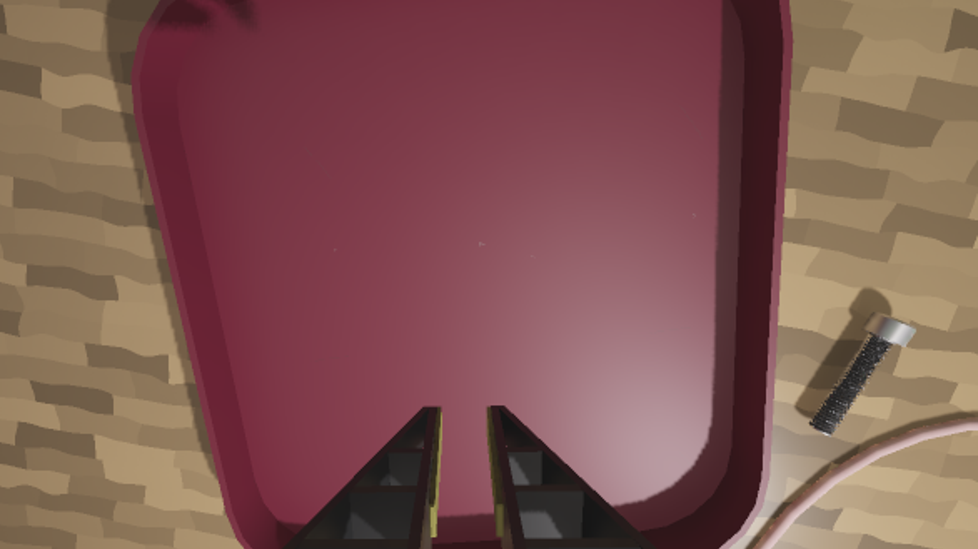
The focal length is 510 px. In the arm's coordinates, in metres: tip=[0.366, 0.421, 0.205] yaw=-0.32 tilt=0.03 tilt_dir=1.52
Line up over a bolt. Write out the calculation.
Bolt: pixel (862, 369)
Spot straight below the gripper: (464, 294)
Offset right in the image ≈ 0.201 m
Offset up in the image ≈ -0.040 m
Image right, in the arm's axes = (cos(yaw), sin(yaw)) = (cos(-0.32), sin(-0.32)) = (0.949, -0.315)
Image up, in the arm's axes = (-sin(yaw), cos(yaw)) = (0.315, 0.949)
Move = offset right * image right + offset up * image up = 0.201 * (0.949, -0.315) + (-0.040) * (0.315, 0.949) = (0.178, -0.101) m
New position = tip + move = (0.366, 0.421) + (0.178, -0.101) = (0.544, 0.320) m
Length of the move = sqrt(0.178^2 + (-0.101)^2) = 0.205 m
Lined up already (within 0.02 m)? 0.205 >= 0.02, so no
